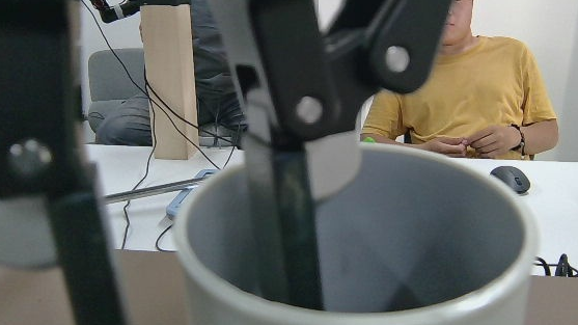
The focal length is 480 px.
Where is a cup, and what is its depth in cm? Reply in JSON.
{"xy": [428, 242], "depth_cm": 15.0}
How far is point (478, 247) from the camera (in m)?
0.135
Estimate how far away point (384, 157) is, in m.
0.152
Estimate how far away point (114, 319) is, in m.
0.127
